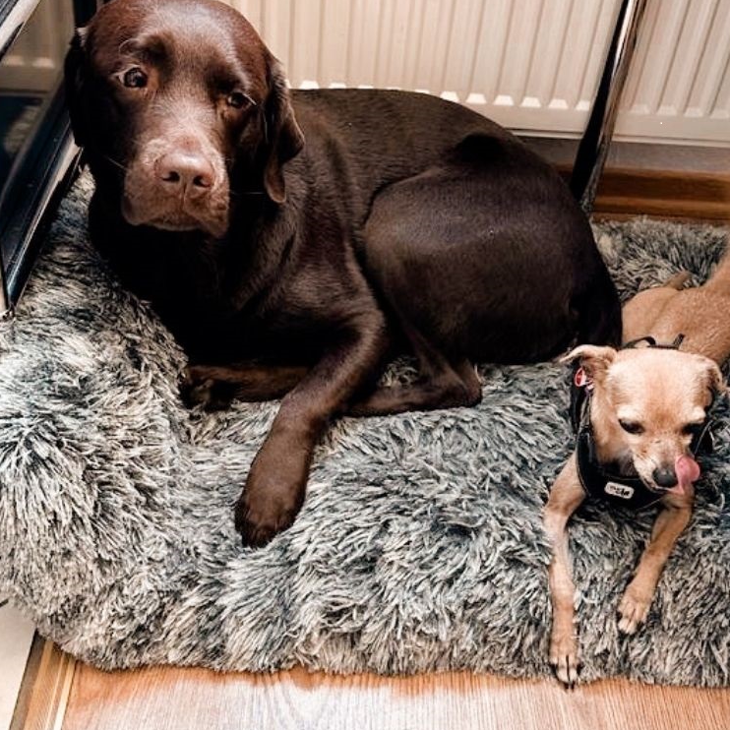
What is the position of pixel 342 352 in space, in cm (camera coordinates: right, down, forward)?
(-3, -2, 144)

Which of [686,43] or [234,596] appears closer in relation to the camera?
[234,596]

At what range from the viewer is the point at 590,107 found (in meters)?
1.84

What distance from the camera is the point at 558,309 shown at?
1.50 metres

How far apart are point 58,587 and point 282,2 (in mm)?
1011

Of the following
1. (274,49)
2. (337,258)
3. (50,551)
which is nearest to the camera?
(50,551)

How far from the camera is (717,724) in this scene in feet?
4.09

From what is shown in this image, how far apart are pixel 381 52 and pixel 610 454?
2.80 feet

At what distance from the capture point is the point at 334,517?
1290 millimetres

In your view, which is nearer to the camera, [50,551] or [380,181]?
[50,551]

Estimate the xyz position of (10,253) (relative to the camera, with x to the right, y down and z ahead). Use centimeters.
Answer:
(-44, -14, 132)

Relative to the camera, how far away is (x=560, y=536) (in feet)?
4.31

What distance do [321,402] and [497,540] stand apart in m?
0.29

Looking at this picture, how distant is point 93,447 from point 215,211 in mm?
308

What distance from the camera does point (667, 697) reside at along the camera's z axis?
1272mm

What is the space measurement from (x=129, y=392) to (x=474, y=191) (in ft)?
1.82

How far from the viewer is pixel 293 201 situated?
1.43 meters

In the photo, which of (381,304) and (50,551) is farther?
(381,304)

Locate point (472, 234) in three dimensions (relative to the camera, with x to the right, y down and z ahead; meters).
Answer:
(0.15, -0.18, 1.45)

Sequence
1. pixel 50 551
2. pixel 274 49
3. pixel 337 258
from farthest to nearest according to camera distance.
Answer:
1. pixel 274 49
2. pixel 337 258
3. pixel 50 551

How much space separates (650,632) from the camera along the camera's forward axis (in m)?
1.28

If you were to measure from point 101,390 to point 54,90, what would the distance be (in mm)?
486

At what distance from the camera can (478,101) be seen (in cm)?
183
